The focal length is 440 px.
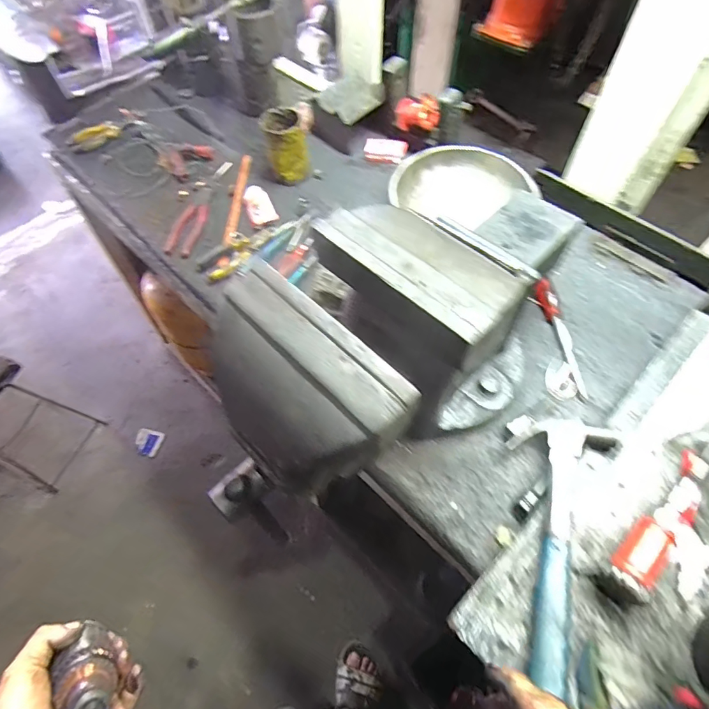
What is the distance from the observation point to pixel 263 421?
1.287 feet

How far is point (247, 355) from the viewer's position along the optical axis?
0.400m

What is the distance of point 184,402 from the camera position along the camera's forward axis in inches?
60.89

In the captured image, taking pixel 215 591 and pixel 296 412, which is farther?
pixel 215 591

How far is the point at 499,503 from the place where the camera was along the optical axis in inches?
22.13

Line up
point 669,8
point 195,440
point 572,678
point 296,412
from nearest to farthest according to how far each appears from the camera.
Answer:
point 296,412, point 572,678, point 669,8, point 195,440

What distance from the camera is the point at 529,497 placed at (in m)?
0.549

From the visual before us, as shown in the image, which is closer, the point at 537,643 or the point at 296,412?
the point at 296,412

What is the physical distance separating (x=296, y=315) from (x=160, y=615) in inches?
48.33

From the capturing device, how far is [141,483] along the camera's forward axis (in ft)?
4.649

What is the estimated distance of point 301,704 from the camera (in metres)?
1.127

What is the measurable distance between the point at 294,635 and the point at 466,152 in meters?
1.263

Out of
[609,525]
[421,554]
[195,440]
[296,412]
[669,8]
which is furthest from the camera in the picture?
[195,440]

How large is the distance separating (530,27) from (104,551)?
1733 mm

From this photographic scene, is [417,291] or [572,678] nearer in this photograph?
[417,291]

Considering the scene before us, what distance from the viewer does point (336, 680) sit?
109.0cm

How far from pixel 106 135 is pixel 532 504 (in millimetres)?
1143

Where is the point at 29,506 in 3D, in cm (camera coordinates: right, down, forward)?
(-102.4, 47.9, 136.7)

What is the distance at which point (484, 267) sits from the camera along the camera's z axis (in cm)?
45.0

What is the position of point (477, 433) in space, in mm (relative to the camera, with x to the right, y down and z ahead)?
(165, 107, 601)

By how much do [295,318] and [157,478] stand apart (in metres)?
1.275

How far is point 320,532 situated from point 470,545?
843mm

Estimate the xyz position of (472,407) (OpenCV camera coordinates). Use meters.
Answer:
(0.156, 0.071, 0.593)
